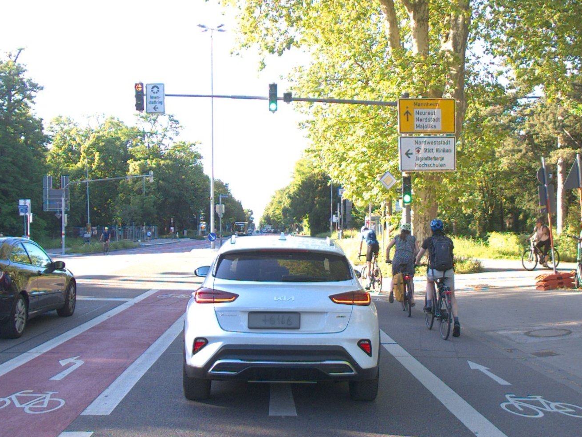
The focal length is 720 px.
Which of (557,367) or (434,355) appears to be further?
(434,355)

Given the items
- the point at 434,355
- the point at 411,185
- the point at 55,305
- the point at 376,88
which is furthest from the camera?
the point at 411,185

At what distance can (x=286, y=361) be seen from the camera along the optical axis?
592 centimetres

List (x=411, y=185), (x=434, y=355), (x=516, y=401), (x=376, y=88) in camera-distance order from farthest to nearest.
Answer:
(x=411, y=185) > (x=376, y=88) > (x=434, y=355) > (x=516, y=401)

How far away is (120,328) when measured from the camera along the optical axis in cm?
1127

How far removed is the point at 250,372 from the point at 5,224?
59975 millimetres

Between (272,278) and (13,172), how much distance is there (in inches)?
2495

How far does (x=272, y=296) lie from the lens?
6.02m

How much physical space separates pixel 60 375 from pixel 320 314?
3170 millimetres

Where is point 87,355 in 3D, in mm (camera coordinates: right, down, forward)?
(-2574, 1645, 9046)

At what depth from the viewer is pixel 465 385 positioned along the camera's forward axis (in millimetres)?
7401

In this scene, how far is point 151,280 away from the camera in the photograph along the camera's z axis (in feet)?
72.0

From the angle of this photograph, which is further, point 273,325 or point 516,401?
point 516,401

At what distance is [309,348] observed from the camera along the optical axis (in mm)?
5983

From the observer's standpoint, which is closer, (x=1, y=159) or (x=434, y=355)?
(x=434, y=355)

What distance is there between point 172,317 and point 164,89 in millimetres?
11233

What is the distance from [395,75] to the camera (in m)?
22.7

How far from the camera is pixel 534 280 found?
19.5 meters

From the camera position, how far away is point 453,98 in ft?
73.5

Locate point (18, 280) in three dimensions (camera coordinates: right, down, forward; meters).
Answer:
(-3.80, 0.82, 10.02)

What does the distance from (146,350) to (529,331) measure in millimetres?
5923

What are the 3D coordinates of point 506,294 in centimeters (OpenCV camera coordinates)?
(494, 166, 1635)

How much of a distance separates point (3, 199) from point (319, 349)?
208 ft
